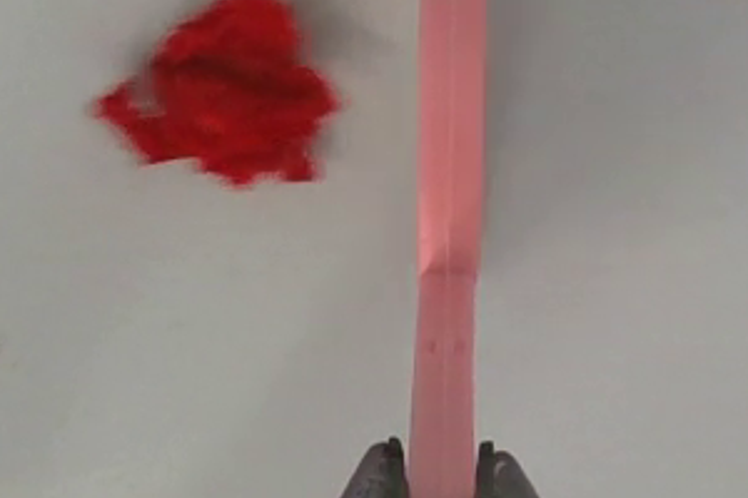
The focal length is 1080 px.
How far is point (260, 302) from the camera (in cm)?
28.9
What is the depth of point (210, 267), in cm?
28.0
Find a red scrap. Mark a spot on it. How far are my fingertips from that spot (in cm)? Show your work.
Where the fingertips would meet: at (443, 466), depth ≈ 14.9 cm
Red scrap: at (230, 105), depth ≈ 24.5 cm
Forward = object depth - fingertip depth = 24.5 - 14.9 = 9.6 cm
Right of the fingertips ≈ -5.0 cm
Down from the fingertips ≈ -7.1 cm
Distance = √(forward² + right² + down²) = √(9.6² + (-5.0)² + (-7.1)²) = 12.9 cm
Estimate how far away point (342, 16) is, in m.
0.25
